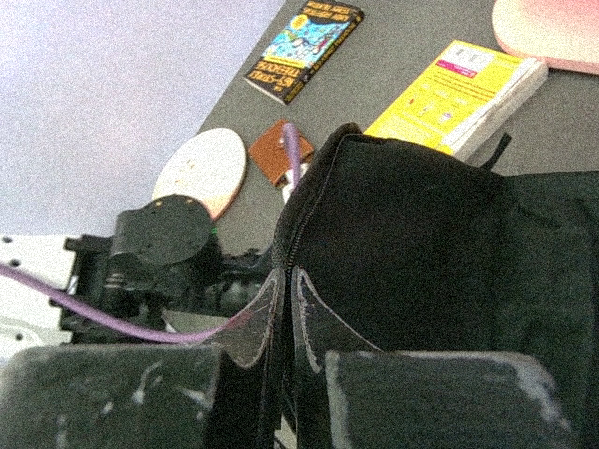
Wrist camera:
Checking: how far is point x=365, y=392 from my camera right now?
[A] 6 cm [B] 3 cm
[B] 3 cm
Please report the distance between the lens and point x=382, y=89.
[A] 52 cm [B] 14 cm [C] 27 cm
[A] 52 cm
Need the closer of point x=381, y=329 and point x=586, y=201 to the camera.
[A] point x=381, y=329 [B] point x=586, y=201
[A] point x=381, y=329
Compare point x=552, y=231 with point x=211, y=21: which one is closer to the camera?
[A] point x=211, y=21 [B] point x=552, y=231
[B] point x=552, y=231
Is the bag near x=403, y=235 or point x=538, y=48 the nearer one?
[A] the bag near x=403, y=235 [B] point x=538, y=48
[A] the bag near x=403, y=235
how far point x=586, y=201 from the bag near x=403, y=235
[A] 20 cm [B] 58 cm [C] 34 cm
[A] 20 cm
